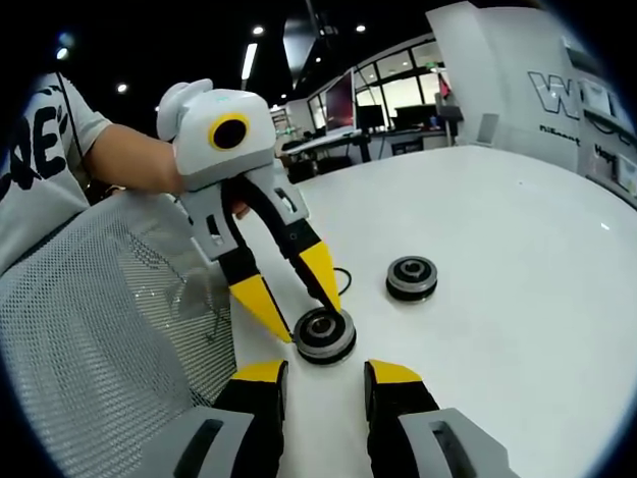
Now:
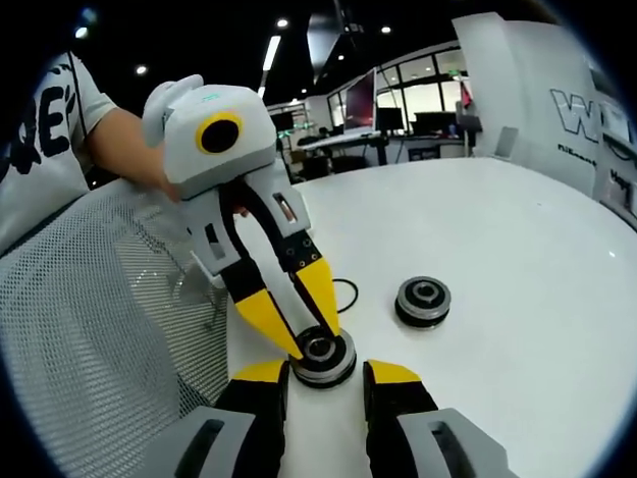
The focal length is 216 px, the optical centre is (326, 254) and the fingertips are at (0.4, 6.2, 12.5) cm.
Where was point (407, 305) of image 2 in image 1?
[396, 281]
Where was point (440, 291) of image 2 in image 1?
[427, 267]
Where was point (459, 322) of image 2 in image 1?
[446, 298]
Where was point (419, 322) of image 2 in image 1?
[408, 296]
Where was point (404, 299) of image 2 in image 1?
[393, 276]
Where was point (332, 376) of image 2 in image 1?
[332, 351]
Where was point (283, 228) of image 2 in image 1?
[285, 217]
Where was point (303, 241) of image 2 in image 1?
[304, 227]
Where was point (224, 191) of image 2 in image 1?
[226, 187]
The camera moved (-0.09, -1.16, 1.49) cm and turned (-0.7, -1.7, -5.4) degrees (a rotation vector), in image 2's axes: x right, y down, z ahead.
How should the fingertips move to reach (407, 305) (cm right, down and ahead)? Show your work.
Match in image 1: (396, 281)
Lens distortion: small
With the camera's turn undone = (396, 281) rotated by (0.7, 1.7, 5.4) degrees = (400, 285)
Shift in y = 285 - 305 = -20 px
Pixels from centre = 285 - 254 = 31 px
Depth = (focal length · move down - pixels from centre · move ahead) / shift = (216 · (-1.16) - 31 · 1.49) / (-20) = (-250.56 - 46.19) / (-20) = -296.75 / (-20) = 14.8 cm
Right of the camera ≈ 5.9 cm
Down from the camera ≈ 3.8 cm
Offset = (right, down, depth) - fingertips = (5.9, 3.8, 14.8) - (0.4, 6.2, 12.5) = (5.5, -2.4, 2.3) cm
Between the fingers? no
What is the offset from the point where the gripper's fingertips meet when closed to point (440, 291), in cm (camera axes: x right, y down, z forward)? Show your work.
Match in image 1: (427, 267)
Lens distortion: too large to triangulate
Estimated depth ≈ 14.5 cm
Right of the camera ≈ 8.6 cm
Down from the camera ≈ 2.9 cm
Offset = (right, down, depth) - fingertips = (8.6, 2.9, 14.5) - (0.4, 6.2, 12.5) = (8.2, -3.3, 2.0) cm
Between the fingers? no
